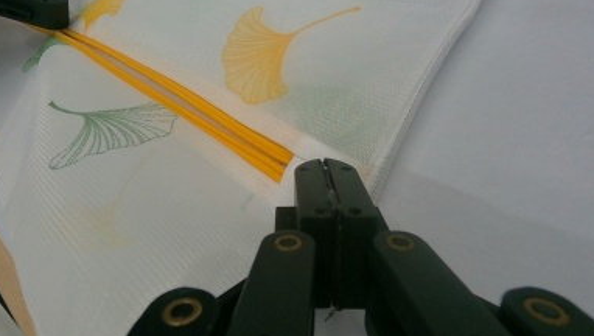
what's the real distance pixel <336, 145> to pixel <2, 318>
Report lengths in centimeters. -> roughly 31.1 cm
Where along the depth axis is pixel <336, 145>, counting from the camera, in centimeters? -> roughly 11.0 cm
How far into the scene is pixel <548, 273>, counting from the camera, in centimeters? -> roughly 8.4 cm
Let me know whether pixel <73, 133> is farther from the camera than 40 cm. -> no
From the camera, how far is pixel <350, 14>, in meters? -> roughly 0.134 m
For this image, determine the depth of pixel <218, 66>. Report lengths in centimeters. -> roughly 15.6 cm
